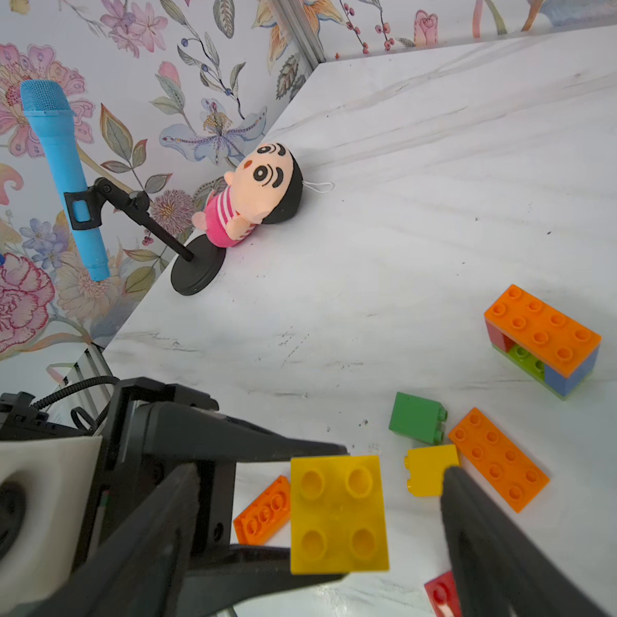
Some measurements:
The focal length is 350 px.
If you edit the photo so the yellow square brick near <337, 495> and the orange brick near <509, 470> trade places, would the yellow square brick near <337, 495> then be on the right or left of the orange brick near <509, 470>? -> Right.
If the orange brick near <509, 470> were shoved straight toward the yellow square brick near <337, 495>, which way would it slide in the camera's view, left or right? -> Left.
If a sheet slid horizontally across the camera's lens and covered the green brick near <419, 416> before the blue brick near <557, 382>, which side did it come in from, right or left? -> Left.
Could the gripper sweep through the whole left half of the photo and hit the blue brick near <557, 382>? -> No.
